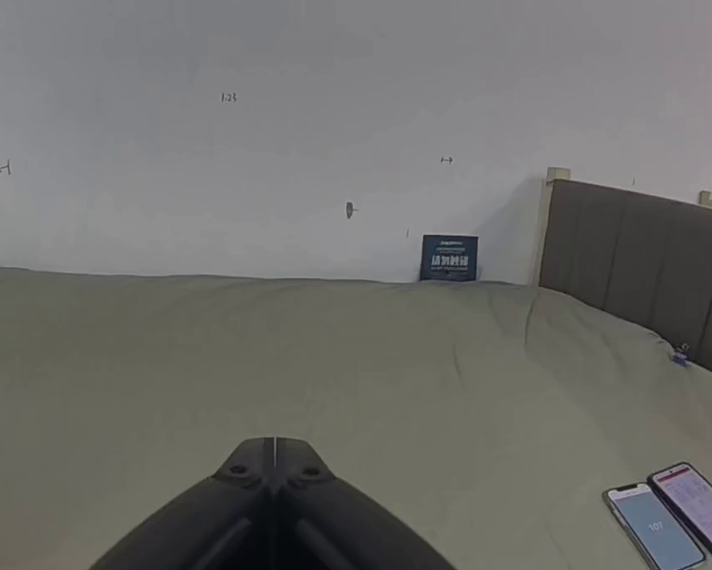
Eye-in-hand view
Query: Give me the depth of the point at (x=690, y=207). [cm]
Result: Approx. 79.8 centimeters.
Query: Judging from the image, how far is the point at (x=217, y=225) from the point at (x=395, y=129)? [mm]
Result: Approx. 539 millimeters.
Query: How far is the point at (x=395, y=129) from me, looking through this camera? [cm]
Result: Approx. 121.7 centimeters.
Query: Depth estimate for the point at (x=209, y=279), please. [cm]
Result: Approx. 110.5 centimeters.
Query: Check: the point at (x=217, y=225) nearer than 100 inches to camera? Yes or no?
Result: Yes.
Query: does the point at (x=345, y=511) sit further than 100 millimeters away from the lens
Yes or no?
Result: No.
